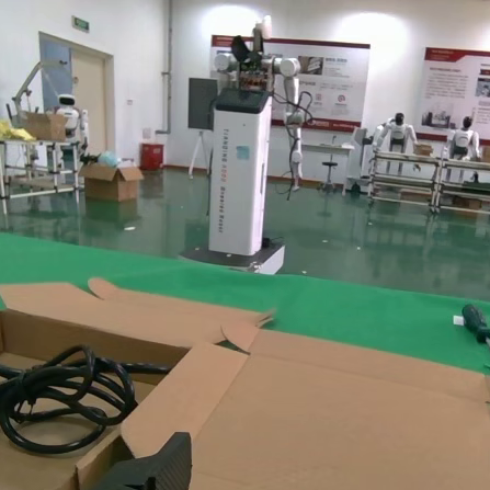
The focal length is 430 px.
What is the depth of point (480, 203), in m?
5.930
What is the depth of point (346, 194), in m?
6.369
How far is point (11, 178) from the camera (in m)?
4.629
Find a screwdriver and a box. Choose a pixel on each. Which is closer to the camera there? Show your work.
Screwdriver: pixel (476, 323), depth ≈ 65.5 cm
Box: pixel (107, 183), depth ≈ 504.3 cm
Compare the depths: 65.5 < 504.3
Closer: screwdriver
